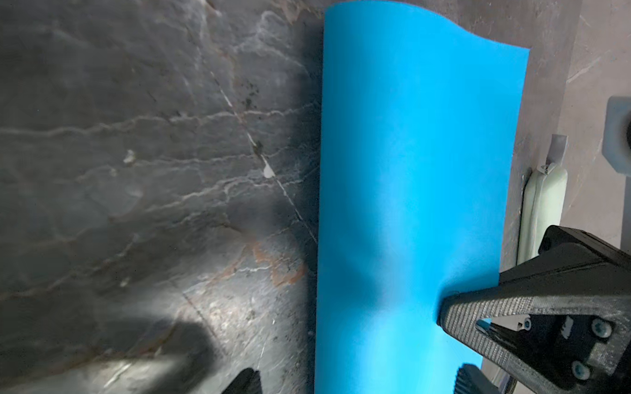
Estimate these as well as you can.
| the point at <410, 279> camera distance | 5 inches |
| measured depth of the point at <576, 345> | 5 inches |
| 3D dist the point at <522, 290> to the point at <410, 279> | 2 inches |
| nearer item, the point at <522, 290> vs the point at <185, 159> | the point at <185, 159> |
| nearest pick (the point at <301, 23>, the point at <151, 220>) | the point at <151, 220> |
